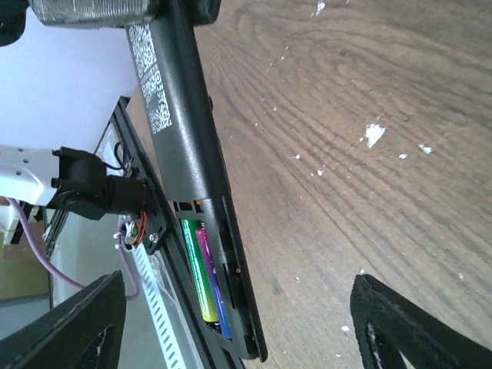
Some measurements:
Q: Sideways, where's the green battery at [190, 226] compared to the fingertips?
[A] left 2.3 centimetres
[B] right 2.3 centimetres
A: A
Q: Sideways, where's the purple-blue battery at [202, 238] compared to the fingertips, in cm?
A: left 1.7 centimetres
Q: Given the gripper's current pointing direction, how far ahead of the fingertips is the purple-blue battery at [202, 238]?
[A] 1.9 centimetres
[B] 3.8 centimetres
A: A
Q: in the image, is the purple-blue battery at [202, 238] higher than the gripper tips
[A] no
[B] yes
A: B
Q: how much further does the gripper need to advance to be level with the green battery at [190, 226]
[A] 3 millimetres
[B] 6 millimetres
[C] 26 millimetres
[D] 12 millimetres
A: C
